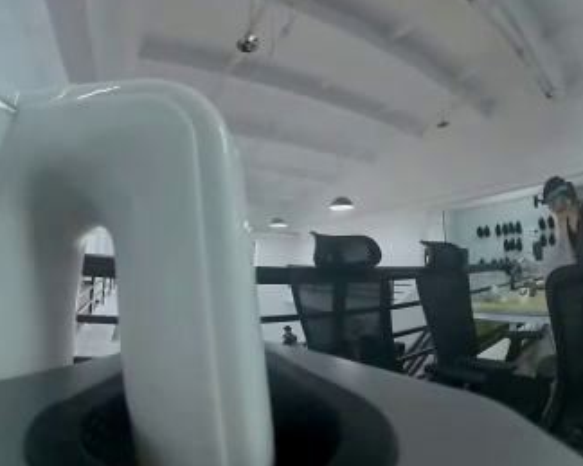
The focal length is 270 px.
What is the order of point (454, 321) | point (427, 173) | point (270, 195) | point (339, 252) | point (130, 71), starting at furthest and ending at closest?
point (270, 195) > point (427, 173) > point (130, 71) > point (454, 321) > point (339, 252)

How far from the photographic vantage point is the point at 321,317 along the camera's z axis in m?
1.029

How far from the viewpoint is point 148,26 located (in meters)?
2.364

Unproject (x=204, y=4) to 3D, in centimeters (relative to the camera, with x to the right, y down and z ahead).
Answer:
(-81.4, -247.0, 222.8)

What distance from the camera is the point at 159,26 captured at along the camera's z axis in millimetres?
2412

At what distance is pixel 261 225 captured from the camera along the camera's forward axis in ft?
23.043

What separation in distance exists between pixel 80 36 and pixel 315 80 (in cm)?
344.3

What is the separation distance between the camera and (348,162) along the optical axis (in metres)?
6.487

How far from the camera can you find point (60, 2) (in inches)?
27.10

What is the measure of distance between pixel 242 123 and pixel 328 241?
14.226 feet

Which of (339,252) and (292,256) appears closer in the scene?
(339,252)

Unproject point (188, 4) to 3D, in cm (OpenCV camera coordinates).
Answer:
(-99.0, -247.9, 218.5)

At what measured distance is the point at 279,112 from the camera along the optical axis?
14.988 feet

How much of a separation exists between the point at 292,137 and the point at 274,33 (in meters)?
2.596

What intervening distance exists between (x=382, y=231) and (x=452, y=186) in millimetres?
1739

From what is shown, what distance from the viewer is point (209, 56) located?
311.3 centimetres

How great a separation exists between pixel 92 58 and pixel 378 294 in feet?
6.588

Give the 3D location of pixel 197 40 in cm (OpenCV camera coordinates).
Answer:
(-107.9, -242.4, 275.6)

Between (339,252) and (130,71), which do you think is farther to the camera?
(130,71)

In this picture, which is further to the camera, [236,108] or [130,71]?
[236,108]

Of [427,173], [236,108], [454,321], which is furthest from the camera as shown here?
[427,173]

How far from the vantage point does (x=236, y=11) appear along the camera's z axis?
238.3cm

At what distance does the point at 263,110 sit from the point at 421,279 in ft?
13.332
